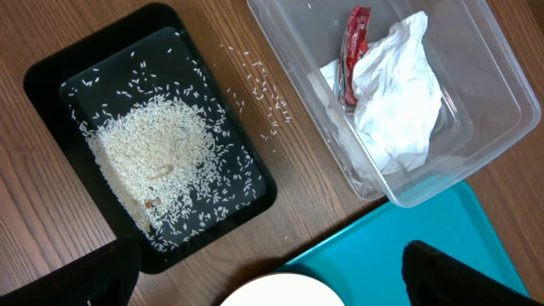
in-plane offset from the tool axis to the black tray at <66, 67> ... 0.247 meters to the left; 0.022 meters up
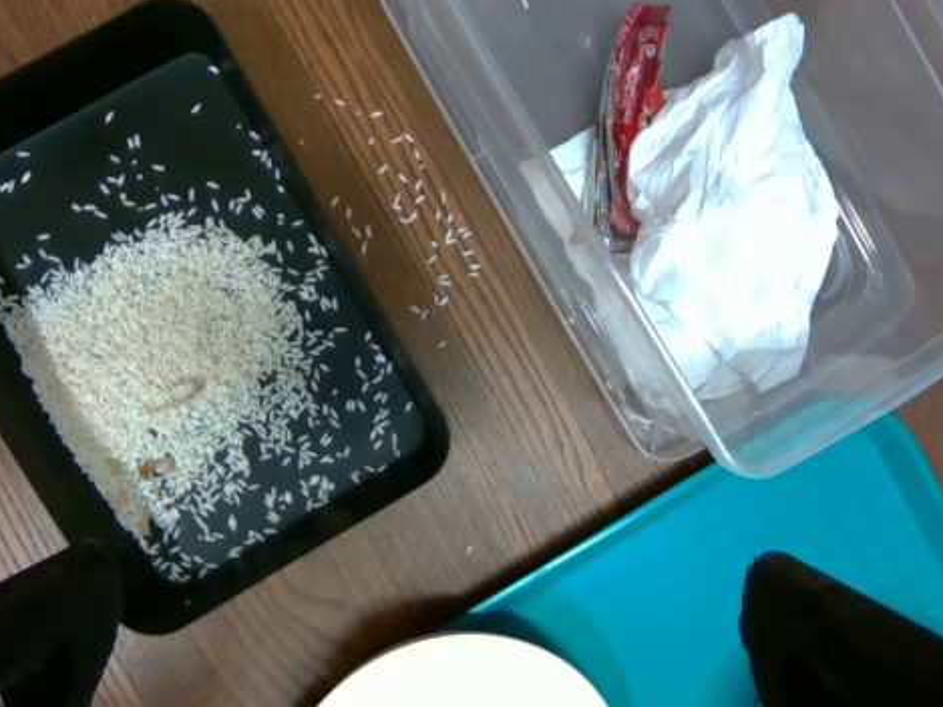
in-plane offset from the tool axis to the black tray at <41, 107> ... 0.199 meters to the left; 0.037 meters up
